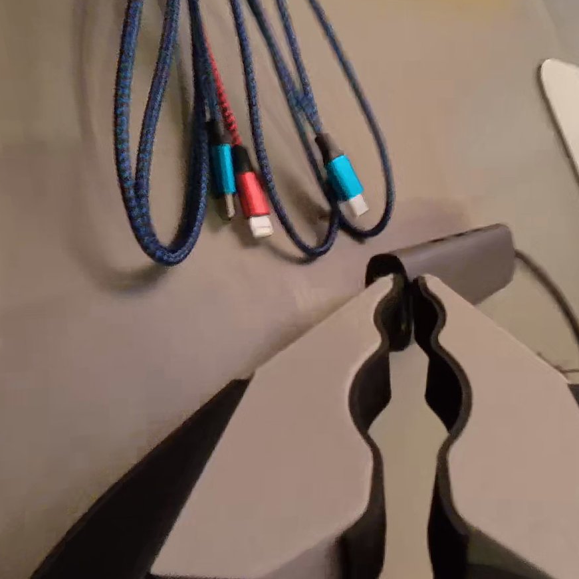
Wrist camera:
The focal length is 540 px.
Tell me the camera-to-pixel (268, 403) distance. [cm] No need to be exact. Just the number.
9

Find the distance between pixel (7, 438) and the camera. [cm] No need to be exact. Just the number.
13

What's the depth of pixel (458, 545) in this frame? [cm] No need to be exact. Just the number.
6

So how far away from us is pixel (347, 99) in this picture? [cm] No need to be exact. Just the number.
24

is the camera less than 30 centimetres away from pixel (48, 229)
yes

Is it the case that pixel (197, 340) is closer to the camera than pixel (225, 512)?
no

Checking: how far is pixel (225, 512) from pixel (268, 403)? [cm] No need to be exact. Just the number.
2

